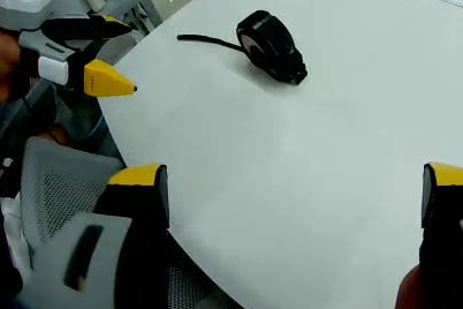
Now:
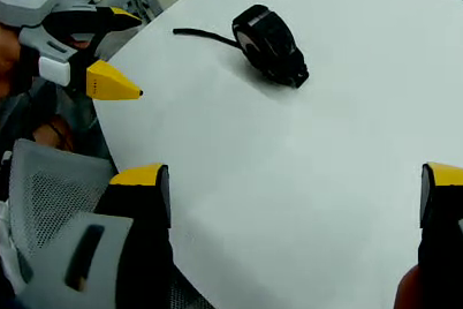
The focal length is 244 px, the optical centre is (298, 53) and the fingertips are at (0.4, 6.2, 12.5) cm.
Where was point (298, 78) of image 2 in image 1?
[298, 75]
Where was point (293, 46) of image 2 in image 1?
[292, 47]
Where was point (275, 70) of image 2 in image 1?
[277, 69]
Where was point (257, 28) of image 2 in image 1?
[260, 31]
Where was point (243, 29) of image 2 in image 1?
[248, 32]
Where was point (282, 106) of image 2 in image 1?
[283, 106]
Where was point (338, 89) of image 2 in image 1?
[336, 90]
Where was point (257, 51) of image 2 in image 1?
[260, 52]
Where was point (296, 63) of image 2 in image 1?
[295, 63]
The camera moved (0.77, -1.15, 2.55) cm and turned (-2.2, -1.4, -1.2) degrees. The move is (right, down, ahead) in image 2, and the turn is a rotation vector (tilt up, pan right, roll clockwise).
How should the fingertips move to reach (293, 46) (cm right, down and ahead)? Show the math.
In image 1: (292, 47)
Lens distortion: small
With the camera's turn undone = (292, 47) rotated by (2.2, 1.4, 1.2) degrees = (298, 38)
Disparity in y = 38 − 46 = -8 px, too small to triangulate
Estimated depth ≈ 28.6 cm
Right of the camera = (x − centre x) × depth / focal length = (293 − 298) × 28.6 / 244 = -0.6 cm
Down from the camera = (y − centre y) × depth / focal length = (46 − 53) × 28.6 / 244 = -0.8 cm
Offset = (right, down, depth) − fingertips = (-0.6, -0.8, 28.6) − (0.4, 6.2, 12.5) = (-1.0, -7.0, 16.1) cm
Between the fingers? no
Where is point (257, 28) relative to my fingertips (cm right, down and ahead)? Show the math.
In image 1: (260, 31)
Lens distortion: small
With the camera's turn undone = (260, 31) rotated by (2.2, 1.4, 1.2) degrees = (267, 21)
Disparity in x = 267 − 257 = 10 px
Pixels from centre = 267 − 298 = -31 px
Depth = (focal length × move right − pixels from centre × move ahead) / disparity = (244 × 0.77 − (-31) × 2.55) / 10 = (187.88 − (-79.05)) / 10 = 266.93 / 10 = 26.7 cm
Right of the camera = (x − centre x) × depth / focal length = (257 − 298) × 26.7 / 244 = -4.5 cm
Down from the camera = (y − centre y) × depth / focal length = (28 − 53) × 26.7 / 244 = -2.7 cm
Offset = (right, down, depth) − fingertips = (-4.5, -2.7, 26.7) − (0.4, 6.2, 12.5) = (-4.9, -8.9, 14.2) cm
Between the fingers? no
